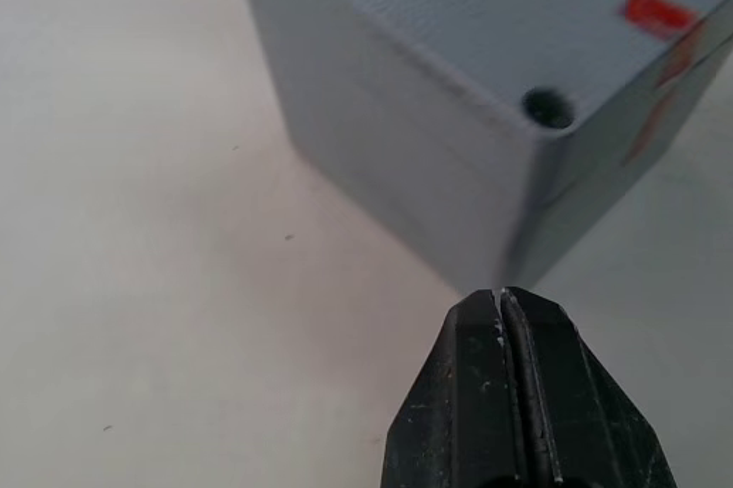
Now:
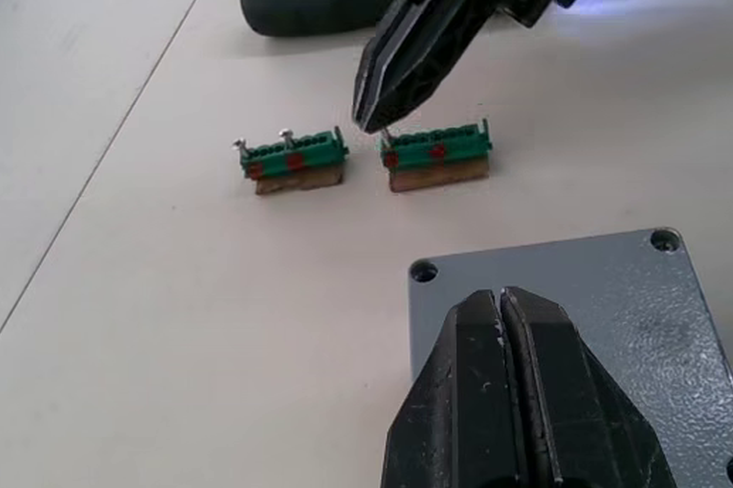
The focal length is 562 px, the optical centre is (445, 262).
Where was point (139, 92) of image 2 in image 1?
out of view
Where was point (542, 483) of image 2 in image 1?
on the gripper
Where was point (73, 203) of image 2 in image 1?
out of view
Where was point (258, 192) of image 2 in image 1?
out of view
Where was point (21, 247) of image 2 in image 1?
out of view
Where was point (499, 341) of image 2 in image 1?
on the gripper
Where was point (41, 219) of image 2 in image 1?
out of view
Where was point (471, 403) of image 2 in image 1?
on the gripper
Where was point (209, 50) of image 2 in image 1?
out of view
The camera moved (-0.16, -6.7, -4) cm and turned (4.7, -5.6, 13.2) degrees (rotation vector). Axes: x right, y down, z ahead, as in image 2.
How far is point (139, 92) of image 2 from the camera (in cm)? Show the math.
In image 1: out of view, so can't triangulate
Depth by eye ≈ 32.3 cm
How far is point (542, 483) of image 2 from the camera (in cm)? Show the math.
In image 1: it moves with the camera, so can't triangulate
Depth by eye ≈ 5.8 cm
